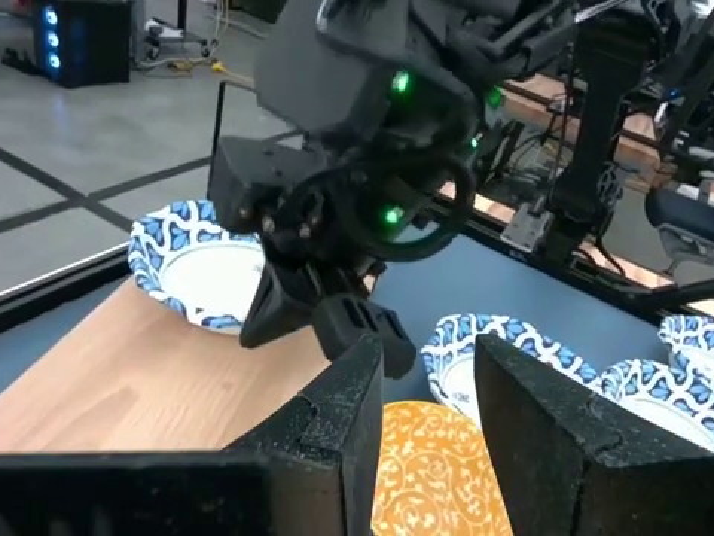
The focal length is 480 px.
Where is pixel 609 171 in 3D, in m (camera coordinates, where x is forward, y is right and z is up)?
(0.598, 0.323, 0.123)

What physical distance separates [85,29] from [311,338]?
11.248ft

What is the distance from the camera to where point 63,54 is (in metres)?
3.002

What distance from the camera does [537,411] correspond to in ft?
0.230

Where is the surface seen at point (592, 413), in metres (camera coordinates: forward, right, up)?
(0.066, 0.034, -0.021)

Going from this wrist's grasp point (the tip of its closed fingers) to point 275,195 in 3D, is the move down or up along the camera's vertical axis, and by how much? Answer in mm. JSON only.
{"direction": "up", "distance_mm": 56}

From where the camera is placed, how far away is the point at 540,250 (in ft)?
2.512

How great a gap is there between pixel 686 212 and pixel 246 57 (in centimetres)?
394.0

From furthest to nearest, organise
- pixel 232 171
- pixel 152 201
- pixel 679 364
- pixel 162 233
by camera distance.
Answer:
pixel 152 201, pixel 679 364, pixel 162 233, pixel 232 171

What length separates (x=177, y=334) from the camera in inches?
14.78

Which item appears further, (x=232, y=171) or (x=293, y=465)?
(x=232, y=171)

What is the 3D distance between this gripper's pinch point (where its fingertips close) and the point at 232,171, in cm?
16.7

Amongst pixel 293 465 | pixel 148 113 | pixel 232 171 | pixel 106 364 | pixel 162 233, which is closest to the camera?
pixel 293 465

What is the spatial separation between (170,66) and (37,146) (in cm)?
190.9

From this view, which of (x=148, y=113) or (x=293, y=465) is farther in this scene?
(x=148, y=113)

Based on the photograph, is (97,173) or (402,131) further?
(97,173)

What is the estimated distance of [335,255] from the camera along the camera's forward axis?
0.920 ft

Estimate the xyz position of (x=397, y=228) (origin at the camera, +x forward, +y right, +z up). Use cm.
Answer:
(27.1, 2.3, 2.2)

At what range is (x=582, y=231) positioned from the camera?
26.70 inches

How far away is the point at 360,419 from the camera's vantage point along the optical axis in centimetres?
7.1

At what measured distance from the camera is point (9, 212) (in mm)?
1895

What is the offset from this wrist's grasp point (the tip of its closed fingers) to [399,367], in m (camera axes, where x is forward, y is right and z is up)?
(0.145, 0.006, -0.032)

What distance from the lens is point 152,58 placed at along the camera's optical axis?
382.0 cm

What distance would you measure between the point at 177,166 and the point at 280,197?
2.573m

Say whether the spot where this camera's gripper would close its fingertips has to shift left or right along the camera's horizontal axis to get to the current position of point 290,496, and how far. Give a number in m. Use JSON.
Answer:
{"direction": "left", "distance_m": 0.022}

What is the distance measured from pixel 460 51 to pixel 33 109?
10.350 feet

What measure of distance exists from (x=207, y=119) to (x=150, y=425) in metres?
3.249
